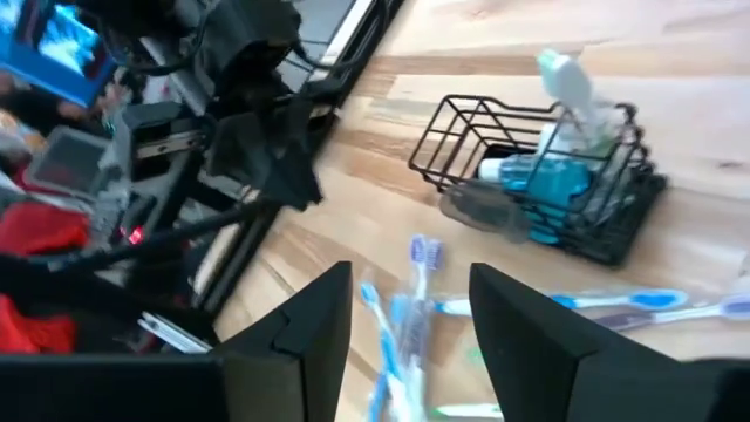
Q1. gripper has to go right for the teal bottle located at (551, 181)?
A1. yep

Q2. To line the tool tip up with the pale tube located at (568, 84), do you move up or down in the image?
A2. up

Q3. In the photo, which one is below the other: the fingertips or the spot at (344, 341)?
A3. the spot at (344, 341)

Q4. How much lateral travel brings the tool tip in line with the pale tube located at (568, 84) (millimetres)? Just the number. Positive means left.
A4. -69

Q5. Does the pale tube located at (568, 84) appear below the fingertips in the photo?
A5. nope

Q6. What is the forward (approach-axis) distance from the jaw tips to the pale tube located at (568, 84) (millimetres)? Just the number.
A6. 68

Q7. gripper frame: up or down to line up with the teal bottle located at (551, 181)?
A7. down

